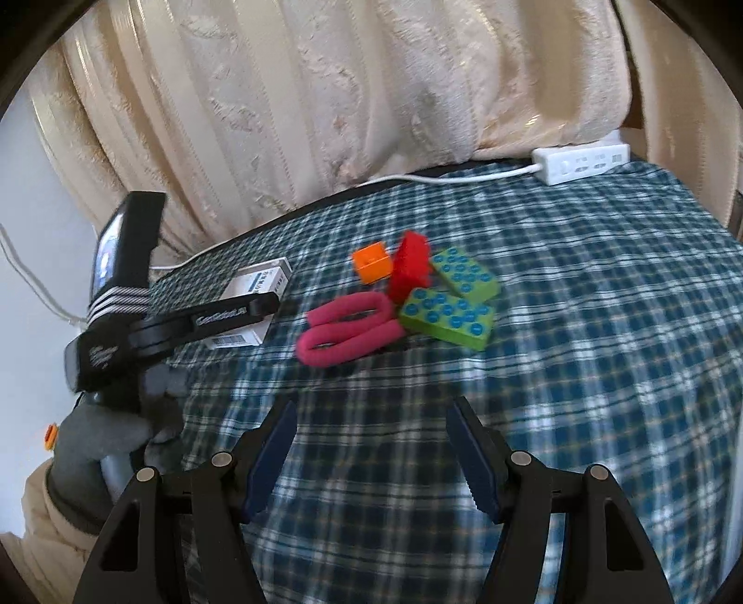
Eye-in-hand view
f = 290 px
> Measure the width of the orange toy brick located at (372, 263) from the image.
3.1 cm
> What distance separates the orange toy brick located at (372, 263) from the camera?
24.8 cm
